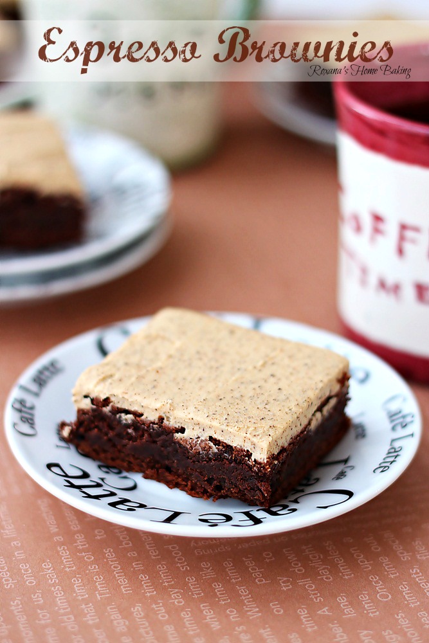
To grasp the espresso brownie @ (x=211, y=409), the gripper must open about six centimetres.
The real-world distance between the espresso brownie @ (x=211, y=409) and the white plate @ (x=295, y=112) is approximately thirty-one centimetres.
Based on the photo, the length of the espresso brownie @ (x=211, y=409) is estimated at nine centimetres.
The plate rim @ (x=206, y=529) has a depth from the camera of thirty-six centimetres.
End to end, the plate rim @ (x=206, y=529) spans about thirteen centimetres.
